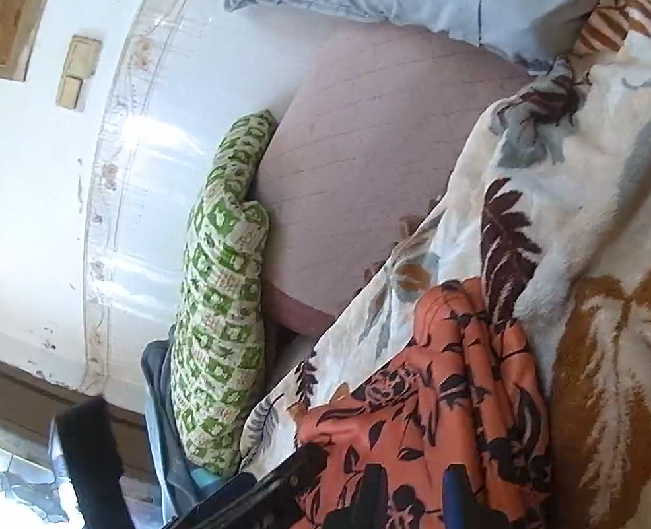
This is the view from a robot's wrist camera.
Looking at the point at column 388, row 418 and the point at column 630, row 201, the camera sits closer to the point at column 630, row 201.
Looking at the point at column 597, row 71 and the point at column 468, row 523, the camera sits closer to the point at column 468, row 523.
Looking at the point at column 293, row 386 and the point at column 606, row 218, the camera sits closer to the point at column 606, row 218.
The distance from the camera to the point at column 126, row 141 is 80.6 cm.
